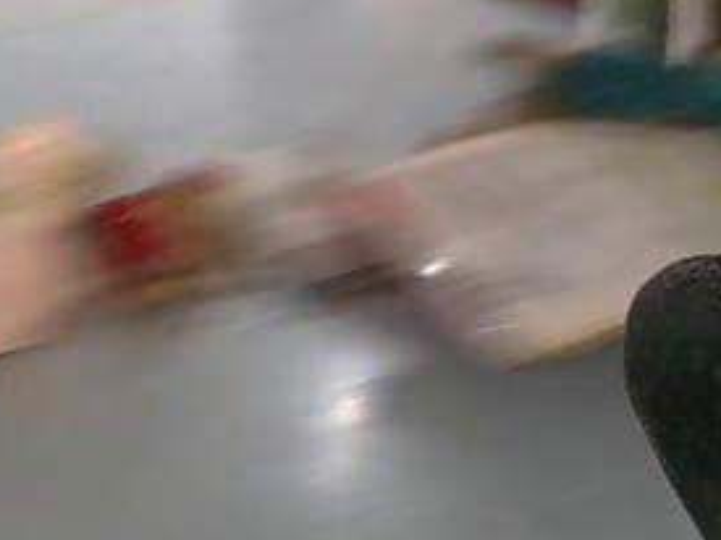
farther of the spot at (182, 61) and the spot at (211, 326) - The spot at (182, 61).
the spot at (239, 64) → the spot at (565, 326) length - 52.1 centimetres.
closer one (the spot at (565, 326), the spot at (667, 412)) - The spot at (667, 412).
